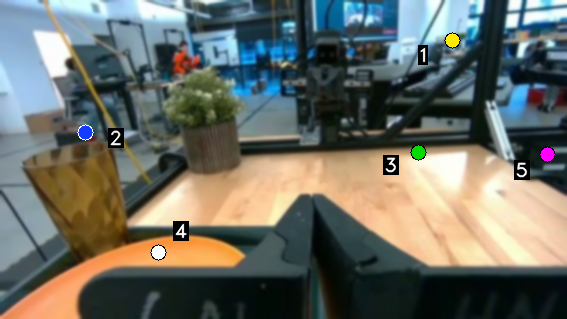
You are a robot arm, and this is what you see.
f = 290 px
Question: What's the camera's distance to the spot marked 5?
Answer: 70.3 centimetres

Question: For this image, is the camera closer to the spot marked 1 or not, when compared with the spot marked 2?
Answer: No

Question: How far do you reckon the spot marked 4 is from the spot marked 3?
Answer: 61.6 centimetres

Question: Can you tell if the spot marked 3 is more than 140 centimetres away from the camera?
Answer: No

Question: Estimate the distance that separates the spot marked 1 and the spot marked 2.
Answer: 569.8 centimetres

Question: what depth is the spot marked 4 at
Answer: 36.9 centimetres

